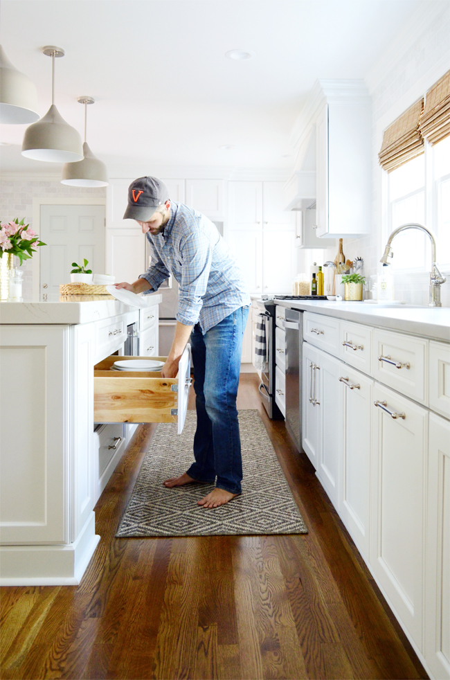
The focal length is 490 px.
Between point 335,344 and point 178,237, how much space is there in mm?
738

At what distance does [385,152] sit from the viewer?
3158 mm

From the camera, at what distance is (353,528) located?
163 centimetres

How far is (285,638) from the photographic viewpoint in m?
1.28

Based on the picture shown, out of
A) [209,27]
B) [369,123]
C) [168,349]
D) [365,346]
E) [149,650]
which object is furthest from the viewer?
[168,349]

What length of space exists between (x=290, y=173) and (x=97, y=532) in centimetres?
528

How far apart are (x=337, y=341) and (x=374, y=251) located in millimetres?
1777

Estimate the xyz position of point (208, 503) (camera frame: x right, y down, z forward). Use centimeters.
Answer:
(-7, 69, 208)

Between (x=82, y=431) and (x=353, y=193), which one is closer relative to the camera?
(x=82, y=431)

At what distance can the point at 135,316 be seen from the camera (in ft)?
9.40

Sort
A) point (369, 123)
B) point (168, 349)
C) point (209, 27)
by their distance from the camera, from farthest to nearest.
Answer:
point (168, 349) > point (369, 123) > point (209, 27)

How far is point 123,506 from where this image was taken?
2094 mm

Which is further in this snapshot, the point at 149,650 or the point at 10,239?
the point at 10,239

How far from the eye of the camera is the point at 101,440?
196 cm

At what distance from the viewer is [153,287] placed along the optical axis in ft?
7.76

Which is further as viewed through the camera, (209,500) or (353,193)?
(353,193)

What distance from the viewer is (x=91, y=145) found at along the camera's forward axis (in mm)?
5266

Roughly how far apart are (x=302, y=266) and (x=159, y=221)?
4.36 metres

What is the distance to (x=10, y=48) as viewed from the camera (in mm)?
3197

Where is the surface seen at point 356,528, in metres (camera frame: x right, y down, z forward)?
(0.42, 0.61, 1.58)

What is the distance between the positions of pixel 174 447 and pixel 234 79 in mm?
2663

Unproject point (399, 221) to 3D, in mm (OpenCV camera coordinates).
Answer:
(1118, -762, 3158)

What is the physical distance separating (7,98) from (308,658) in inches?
92.4
